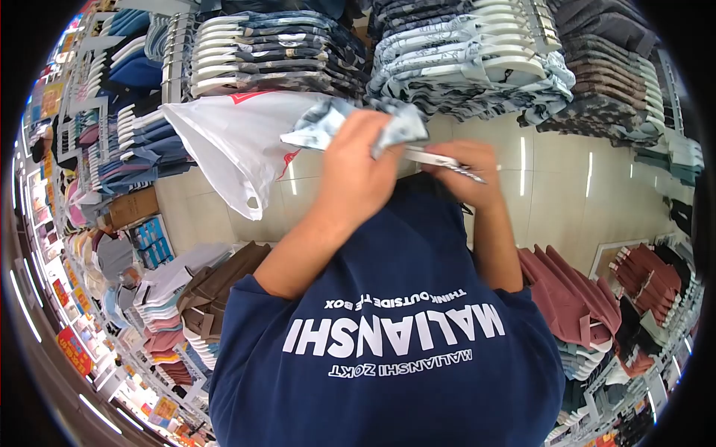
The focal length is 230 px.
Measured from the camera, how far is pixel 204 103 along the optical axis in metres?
0.275

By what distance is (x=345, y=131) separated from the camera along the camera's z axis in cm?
21.7

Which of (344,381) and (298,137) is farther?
(298,137)

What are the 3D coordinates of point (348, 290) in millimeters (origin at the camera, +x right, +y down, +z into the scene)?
(-13, 71, 253)

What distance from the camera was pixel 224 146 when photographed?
0.326m

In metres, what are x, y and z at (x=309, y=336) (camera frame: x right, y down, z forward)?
(-0.048, 0.107, 0.204)

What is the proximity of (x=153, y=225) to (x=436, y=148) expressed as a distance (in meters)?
3.207

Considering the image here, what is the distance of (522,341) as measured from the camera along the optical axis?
7.42 inches

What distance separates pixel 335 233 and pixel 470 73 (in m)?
0.330

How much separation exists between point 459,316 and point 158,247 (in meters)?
3.138

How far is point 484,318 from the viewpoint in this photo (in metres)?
0.208

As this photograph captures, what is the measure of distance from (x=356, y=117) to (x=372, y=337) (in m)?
0.212

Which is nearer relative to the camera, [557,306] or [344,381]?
[344,381]

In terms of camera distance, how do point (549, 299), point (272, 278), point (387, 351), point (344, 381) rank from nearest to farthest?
point (344, 381) → point (387, 351) → point (272, 278) → point (549, 299)

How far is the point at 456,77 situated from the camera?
31.3 cm

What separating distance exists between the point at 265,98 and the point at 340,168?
312 millimetres

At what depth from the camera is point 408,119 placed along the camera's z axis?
0.204m

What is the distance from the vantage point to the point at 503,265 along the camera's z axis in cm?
31.4

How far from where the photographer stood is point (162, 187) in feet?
6.242

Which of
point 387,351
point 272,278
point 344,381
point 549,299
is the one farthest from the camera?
point 549,299

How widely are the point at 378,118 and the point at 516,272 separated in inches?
13.23

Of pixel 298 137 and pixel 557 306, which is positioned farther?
pixel 557 306

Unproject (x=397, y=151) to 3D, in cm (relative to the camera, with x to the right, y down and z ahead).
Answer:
(3.8, -7.7, 22.3)
